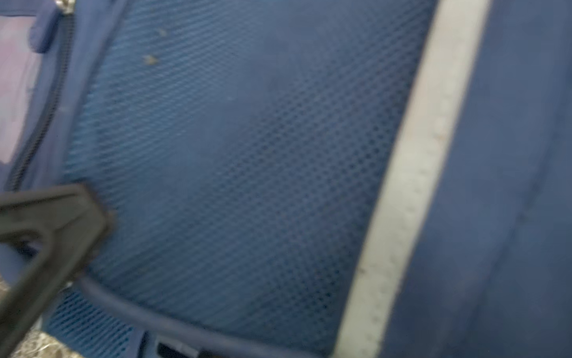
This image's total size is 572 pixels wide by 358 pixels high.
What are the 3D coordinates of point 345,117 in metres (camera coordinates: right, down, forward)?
(0.014, -0.013, 0.061)

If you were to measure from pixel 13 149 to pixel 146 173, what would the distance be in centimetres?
11.8

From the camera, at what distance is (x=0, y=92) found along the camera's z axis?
143mm

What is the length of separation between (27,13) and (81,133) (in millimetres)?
126

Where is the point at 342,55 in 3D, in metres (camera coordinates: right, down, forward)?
(0.013, -0.027, 0.061)

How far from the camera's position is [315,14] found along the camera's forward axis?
0.212ft

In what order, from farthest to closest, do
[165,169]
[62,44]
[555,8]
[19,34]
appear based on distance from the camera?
[19,34], [62,44], [165,169], [555,8]

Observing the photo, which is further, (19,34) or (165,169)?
(19,34)

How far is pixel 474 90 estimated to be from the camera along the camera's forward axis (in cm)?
5.4

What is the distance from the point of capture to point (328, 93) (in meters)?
0.062

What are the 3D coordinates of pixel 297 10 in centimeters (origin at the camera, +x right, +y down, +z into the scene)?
(0.3, -4.1, 6.7)

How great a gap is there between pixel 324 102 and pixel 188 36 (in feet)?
0.149

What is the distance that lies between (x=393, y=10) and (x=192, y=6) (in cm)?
5.5

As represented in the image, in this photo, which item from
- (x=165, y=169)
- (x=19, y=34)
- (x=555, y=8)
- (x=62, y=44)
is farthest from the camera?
(x=19, y=34)

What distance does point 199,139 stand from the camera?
0.238 ft

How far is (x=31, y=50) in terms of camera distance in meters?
0.130

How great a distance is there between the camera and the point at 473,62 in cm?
5.4

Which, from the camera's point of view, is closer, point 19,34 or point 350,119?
point 350,119

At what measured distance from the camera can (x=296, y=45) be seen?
66 mm

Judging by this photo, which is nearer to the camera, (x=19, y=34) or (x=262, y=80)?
(x=262, y=80)

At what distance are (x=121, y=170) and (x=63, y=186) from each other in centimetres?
1.4

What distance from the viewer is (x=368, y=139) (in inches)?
2.39

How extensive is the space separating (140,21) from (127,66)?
0.043 feet
